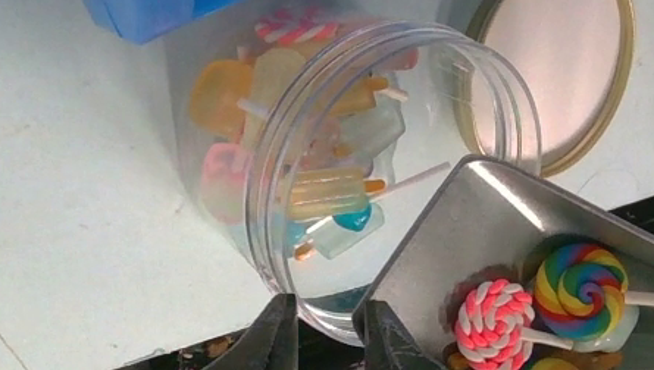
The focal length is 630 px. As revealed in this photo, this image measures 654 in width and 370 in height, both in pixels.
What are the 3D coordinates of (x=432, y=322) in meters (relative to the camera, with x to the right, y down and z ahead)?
(0.028, 0.037, 0.166)

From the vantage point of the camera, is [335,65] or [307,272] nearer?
[335,65]

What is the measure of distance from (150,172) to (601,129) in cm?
18.9

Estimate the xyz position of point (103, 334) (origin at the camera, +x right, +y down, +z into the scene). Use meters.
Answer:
(-0.070, 0.047, 0.195)

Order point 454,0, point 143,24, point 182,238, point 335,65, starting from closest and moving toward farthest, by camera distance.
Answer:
point 143,24 → point 335,65 → point 182,238 → point 454,0

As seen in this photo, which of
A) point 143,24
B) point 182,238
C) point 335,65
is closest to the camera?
point 143,24

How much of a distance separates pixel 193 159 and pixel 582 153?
0.168m

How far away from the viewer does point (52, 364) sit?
18.9cm

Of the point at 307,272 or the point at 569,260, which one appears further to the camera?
the point at 307,272

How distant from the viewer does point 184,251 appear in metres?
0.200

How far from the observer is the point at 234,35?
0.614ft

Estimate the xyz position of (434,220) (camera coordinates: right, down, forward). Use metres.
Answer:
(0.027, 0.009, 0.161)

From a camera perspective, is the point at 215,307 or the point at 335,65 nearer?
the point at 335,65

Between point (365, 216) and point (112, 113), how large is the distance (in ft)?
0.297

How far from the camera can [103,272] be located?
189mm

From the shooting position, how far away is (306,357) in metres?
0.242

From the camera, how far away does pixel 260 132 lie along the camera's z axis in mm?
158

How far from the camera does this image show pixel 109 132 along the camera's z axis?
0.178 m

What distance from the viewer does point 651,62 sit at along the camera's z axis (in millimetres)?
288

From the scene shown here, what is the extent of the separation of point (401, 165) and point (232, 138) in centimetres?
8.3

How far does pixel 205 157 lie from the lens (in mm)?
181

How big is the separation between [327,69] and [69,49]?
7.0 cm

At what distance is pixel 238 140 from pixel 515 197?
7.5cm
